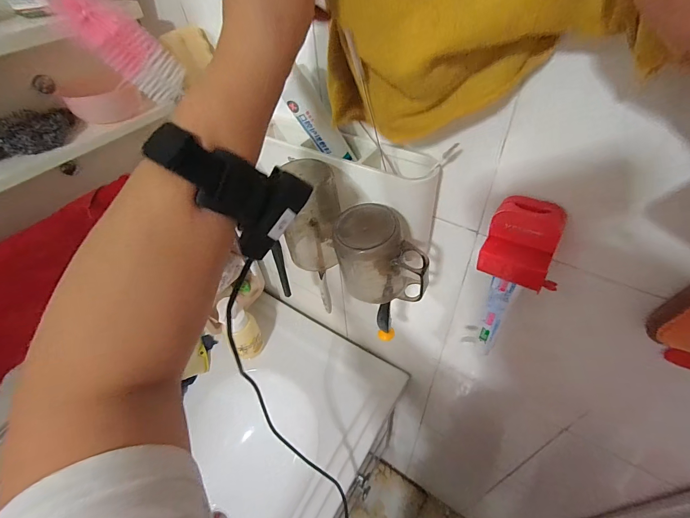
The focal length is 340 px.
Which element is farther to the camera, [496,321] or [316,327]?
[316,327]

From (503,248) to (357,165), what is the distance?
0.531ft

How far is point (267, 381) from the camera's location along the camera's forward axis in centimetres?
69.5

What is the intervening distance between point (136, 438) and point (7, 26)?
43.5 cm

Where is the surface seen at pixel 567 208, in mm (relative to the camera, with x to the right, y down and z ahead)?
(201, -45, 307)

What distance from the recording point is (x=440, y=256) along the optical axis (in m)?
0.429

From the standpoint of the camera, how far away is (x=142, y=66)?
365 mm

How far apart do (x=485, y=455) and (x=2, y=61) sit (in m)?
1.381

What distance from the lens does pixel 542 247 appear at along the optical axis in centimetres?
29.9

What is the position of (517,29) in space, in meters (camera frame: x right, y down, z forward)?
(0.099, -0.133, 0.197)

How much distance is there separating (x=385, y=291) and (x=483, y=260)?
0.116 metres

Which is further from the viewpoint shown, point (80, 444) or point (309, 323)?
point (309, 323)

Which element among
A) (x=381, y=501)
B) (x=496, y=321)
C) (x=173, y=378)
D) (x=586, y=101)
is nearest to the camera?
(x=173, y=378)

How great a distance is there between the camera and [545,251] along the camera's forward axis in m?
0.298

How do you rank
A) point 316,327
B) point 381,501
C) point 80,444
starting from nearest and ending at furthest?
1. point 80,444
2. point 316,327
3. point 381,501

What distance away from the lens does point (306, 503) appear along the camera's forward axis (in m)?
0.545

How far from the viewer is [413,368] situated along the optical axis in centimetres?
66.5

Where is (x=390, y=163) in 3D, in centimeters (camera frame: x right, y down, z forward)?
(4.9, -10.4, 37.2)

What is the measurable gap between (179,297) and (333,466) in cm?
50.6

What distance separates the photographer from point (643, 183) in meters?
0.258

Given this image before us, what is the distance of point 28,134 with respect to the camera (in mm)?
363

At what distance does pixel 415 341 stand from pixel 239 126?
0.489 m

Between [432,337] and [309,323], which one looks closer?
[432,337]
